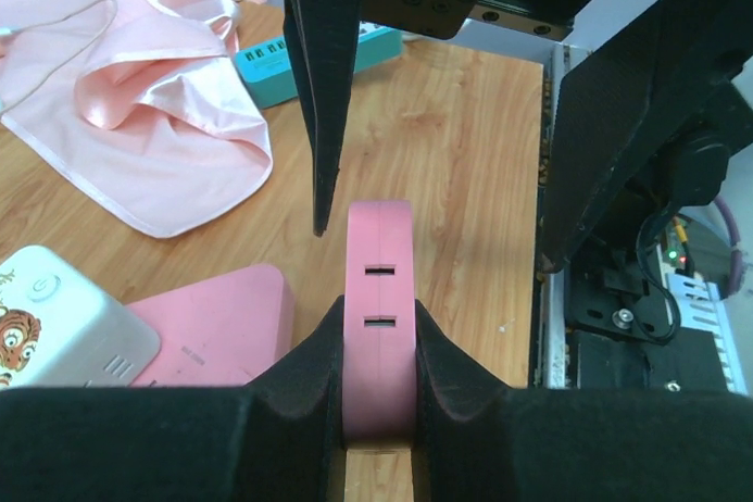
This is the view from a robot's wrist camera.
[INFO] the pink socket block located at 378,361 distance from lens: 10 centimeters.
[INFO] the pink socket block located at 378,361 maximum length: 6 centimeters.
